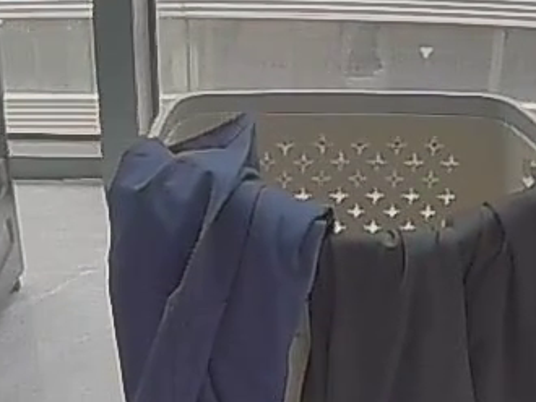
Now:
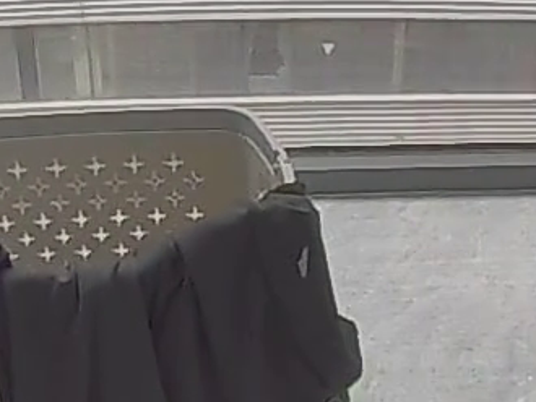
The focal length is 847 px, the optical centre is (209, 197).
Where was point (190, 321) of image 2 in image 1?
[503, 290]
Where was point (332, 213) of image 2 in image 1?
hidden
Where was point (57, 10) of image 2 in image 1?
out of view
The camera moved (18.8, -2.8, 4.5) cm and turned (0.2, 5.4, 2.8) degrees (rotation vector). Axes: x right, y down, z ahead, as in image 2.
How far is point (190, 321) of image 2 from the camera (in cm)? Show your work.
Same point in image 1: (503, 290)
Lens distortion: too large to triangulate
Depth ≈ 62.5 cm
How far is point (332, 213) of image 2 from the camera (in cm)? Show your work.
Same point in image 1: hidden, so can't triangulate
Depth ≈ 139.4 cm
